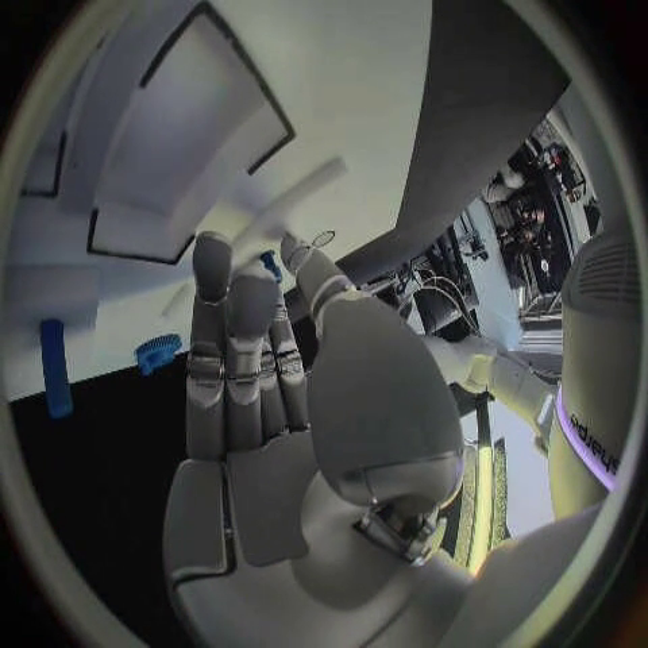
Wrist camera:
Could you work out the distance between pixel (365, 174) and pixel (458, 191), in millimeters? Answer in a sentence.

The 3D distance between pixel (365, 174) and pixel (458, 191) comes to 199 millimetres.

which is nearer, pixel (458, 191) or pixel (375, 208)
Answer in a sentence.

Depth-wise, of pixel (458, 191) and pixel (375, 208), the nearer is pixel (375, 208).

Quick one: depth of pixel (320, 211), in millimeters? Answer in a sentence.

The distance between the lens and pixel (320, 211) is 121 millimetres.

Pixel (223, 215): less than 34 millimetres from camera? Answer yes or no.

No.

Estimate how far from the lens pixel (431, 181) is. In millimeters, please. Answer in a sentence.

Along the camera's viewing axis, pixel (431, 181) is 145 millimetres out.

What's the distance between pixel (359, 211) and pixel (320, 211), in millimeters? Answer in a sentence.

Pixel (359, 211) and pixel (320, 211) sit about 48 millimetres from each other.

When you look at this photo, can you tell me which of the two, pixel (359, 211) or pixel (365, 174), is positioned farther away from the camera that took it? Answer in a sentence.

Between pixel (359, 211) and pixel (365, 174), the more distant from the lens is pixel (359, 211).

how far away is pixel (431, 181) from pixel (223, 215)
In millimeters, please. Answer in a sentence.

Measured in 3D, the distance from pixel (223, 215) to pixel (431, 181) is 191 millimetres.

